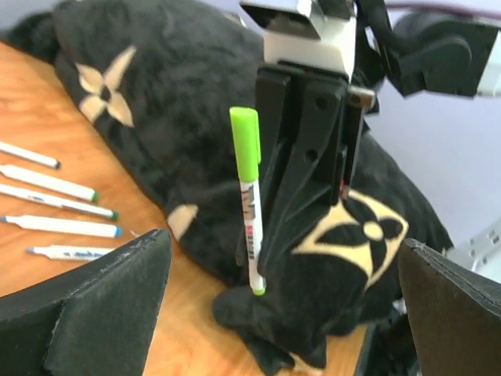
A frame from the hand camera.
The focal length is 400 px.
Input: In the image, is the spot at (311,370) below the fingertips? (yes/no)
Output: Yes.
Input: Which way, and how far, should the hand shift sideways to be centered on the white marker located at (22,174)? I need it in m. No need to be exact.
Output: 0.28 metres to the left.
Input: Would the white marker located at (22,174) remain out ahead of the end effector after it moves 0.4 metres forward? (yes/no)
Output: No.
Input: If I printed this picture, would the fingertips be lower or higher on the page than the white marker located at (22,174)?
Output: Lower.
